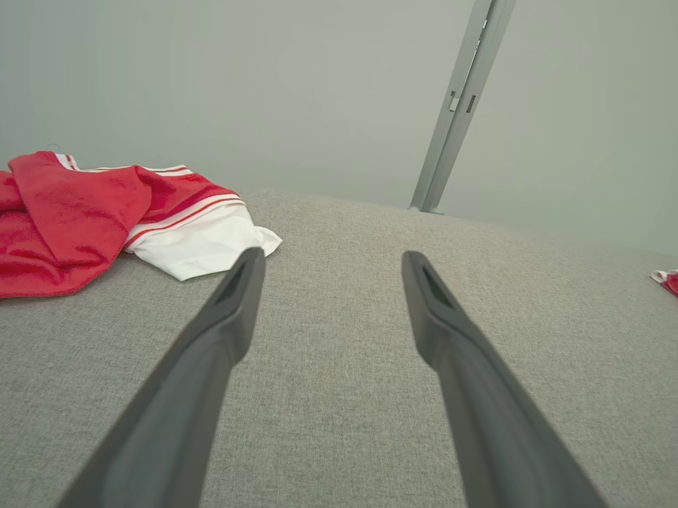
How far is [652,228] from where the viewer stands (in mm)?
774

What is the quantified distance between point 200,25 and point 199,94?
10.2cm

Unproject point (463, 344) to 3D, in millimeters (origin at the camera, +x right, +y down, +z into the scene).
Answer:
(28, 20, 78)

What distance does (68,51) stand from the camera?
0.49 meters

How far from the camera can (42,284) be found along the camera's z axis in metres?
0.22

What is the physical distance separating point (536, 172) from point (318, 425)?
71.9 cm

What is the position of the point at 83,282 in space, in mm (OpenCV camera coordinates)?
(-175, 20, 224)

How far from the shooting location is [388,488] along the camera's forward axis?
0.567ft

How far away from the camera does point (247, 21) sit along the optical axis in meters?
0.50

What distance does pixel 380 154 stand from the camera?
67.5 cm

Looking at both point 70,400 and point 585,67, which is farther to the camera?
point 585,67

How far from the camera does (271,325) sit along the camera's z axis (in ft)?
0.77

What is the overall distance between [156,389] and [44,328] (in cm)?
19.8

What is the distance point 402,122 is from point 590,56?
0.34 m

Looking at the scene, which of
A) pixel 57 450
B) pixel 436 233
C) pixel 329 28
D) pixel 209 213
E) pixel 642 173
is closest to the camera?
pixel 57 450

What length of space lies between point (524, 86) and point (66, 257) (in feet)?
2.39

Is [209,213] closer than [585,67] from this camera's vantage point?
Yes

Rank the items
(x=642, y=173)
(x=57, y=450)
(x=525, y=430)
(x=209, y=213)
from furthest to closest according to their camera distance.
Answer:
(x=642, y=173), (x=209, y=213), (x=57, y=450), (x=525, y=430)

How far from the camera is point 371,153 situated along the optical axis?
670 mm

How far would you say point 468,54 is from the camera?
589mm

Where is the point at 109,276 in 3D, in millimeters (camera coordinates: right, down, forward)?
(-167, 16, 240)

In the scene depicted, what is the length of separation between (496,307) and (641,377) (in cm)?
11.5
